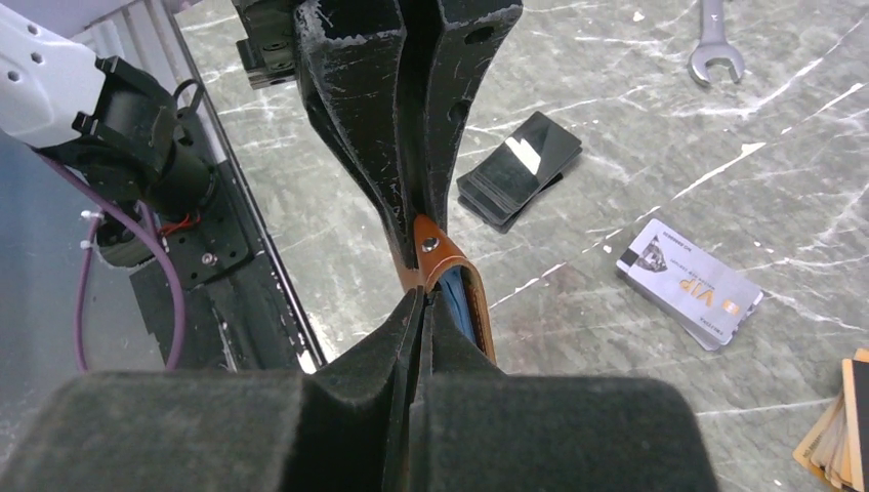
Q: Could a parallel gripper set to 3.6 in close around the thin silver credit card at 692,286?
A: Yes.
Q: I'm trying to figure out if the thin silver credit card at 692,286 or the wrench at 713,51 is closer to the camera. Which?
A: The thin silver credit card.
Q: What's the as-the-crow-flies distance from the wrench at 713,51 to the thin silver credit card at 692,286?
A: Approx. 241 mm.
